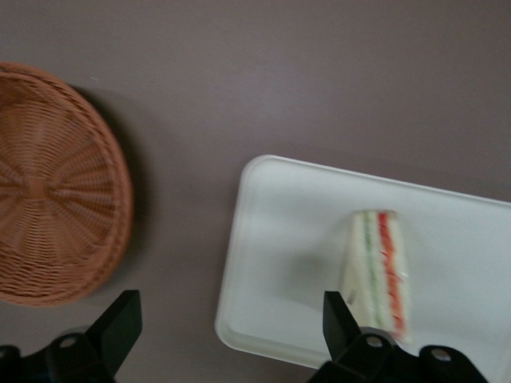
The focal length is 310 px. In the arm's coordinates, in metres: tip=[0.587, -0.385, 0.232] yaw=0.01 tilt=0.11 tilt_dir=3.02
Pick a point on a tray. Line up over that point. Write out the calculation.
Tray: at (290, 234)
Where the gripper would land: (267, 209)
Error right in the picture ~ 0.029 m
Error up in the picture ~ -0.032 m
Picture right, in the arm's axes = (cos(yaw), sin(yaw)) = (cos(0.01), sin(0.01)) = (1.000, 0.010)
Picture up, in the arm's axes = (-sin(yaw), cos(yaw)) = (-0.010, 1.000)
Move = error right * picture right + error up * picture up = 0.029 * (1.000, 0.010) + (-0.032) * (-0.010, 1.000) = (0.029, -0.032) m
Target = tip + move = (0.587, -0.385) + (0.029, -0.032) = (0.616, -0.417) m
Length of the move = sqrt(0.029**2 + (-0.032)**2) = 0.043 m
Lined up before moving (within 0.02 m)? 0.043 >= 0.02, so no
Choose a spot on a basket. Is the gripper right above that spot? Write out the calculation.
Basket: at (66, 193)
Where the gripper would land: (267, 209)
Error right in the picture ~ -0.263 m
Error up in the picture ~ 0.021 m
Picture right, in the arm's axes = (cos(yaw), sin(yaw)) = (cos(0.01), sin(0.01)) = (1.000, 0.010)
Picture up, in the arm's axes = (-sin(yaw), cos(yaw)) = (-0.010, 1.000)
Move = error right * picture right + error up * picture up = -0.263 * (1.000, 0.010) + 0.021 * (-0.010, 1.000) = (-0.263, 0.018) m
Target = tip + move = (0.587, -0.385) + (-0.263, 0.018) = (0.324, -0.367) m
Length of the move = sqrt((-0.263)**2 + 0.018**2) = 0.264 m
Lined up (within 0.02 m)? 0.264 >= 0.02, so no
